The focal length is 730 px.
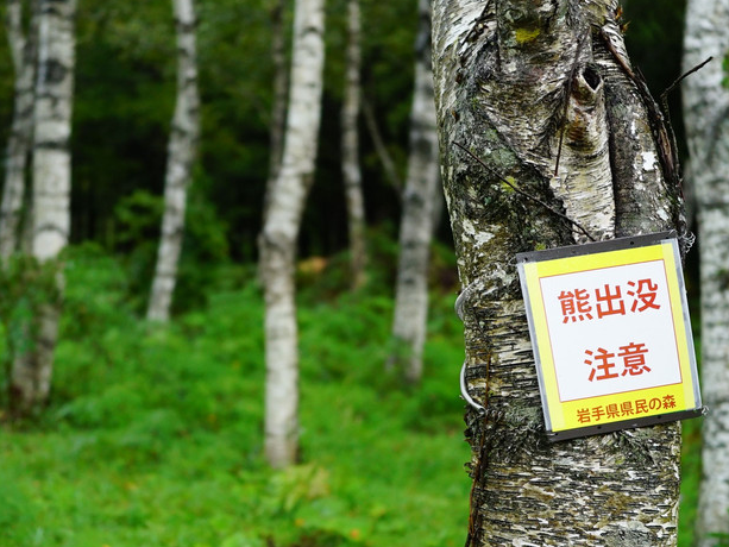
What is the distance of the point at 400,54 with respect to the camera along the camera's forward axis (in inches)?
701

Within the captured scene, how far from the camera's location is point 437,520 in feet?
16.6

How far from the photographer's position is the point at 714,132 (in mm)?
4442

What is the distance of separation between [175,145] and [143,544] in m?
8.55

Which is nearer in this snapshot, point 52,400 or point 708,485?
point 708,485

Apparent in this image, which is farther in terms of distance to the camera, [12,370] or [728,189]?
[12,370]

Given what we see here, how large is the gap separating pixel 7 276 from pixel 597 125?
6064 millimetres

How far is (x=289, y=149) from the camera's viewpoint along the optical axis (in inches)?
241

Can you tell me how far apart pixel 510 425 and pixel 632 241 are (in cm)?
51

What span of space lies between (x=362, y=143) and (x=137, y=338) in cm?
1585

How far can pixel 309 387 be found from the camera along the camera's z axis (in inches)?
351

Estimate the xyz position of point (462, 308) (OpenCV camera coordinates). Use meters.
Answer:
(0.25, 0.09, 1.94)

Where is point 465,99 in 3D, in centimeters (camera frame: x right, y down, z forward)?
(24, -42, 183)

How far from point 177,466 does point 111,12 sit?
14105 millimetres

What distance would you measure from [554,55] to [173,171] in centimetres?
1033

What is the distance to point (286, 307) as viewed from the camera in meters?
5.98

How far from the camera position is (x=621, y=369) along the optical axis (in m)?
1.79

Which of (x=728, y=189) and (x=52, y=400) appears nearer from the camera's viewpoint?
(x=728, y=189)

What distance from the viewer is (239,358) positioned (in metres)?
9.33

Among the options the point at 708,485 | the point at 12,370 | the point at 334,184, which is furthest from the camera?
the point at 334,184

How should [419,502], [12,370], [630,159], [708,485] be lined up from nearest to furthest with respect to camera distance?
[630,159] → [708,485] → [419,502] → [12,370]

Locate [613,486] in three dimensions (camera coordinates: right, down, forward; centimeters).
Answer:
(57, 49, 177)

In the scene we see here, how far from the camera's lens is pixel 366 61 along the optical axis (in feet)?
61.1
